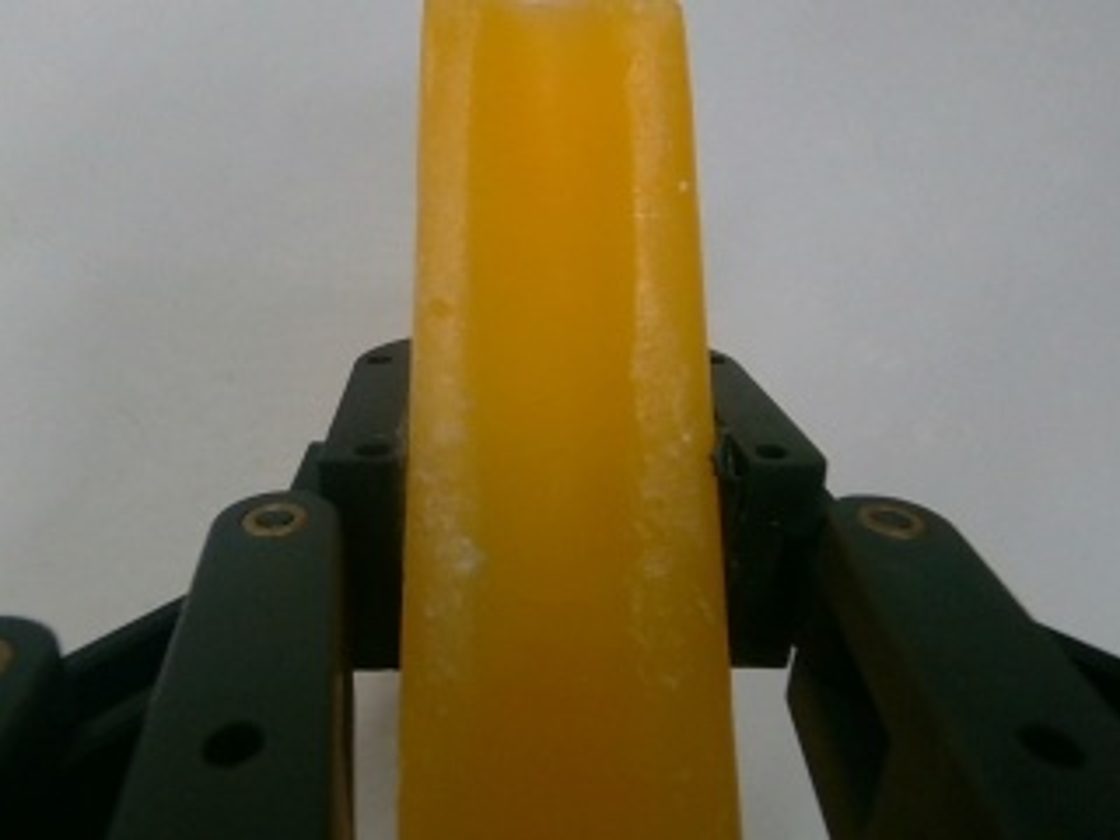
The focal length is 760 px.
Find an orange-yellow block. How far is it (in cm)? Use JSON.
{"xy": [565, 610], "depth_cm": 7.4}
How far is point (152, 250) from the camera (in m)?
0.157
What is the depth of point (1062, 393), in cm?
16.7
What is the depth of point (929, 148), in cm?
17.8
